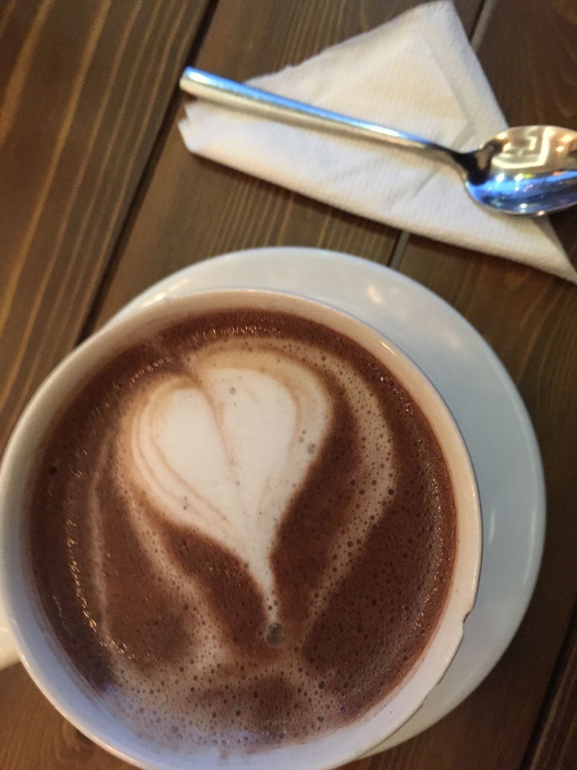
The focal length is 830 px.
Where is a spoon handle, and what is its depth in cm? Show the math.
Pixel: (298, 110)
Endpoints: (180, 79), (452, 154)
Size in the image = sqrt((452 - 180)**2 + (154 - 79)**2) = 282 px
Physical size ~ 8.6 cm
Depth = focal length * physical size / size in the image = 830 * 8.6 / 282 = 25.3 cm
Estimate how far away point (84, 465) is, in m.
0.240
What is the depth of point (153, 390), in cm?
23.9
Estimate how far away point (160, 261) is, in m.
0.262
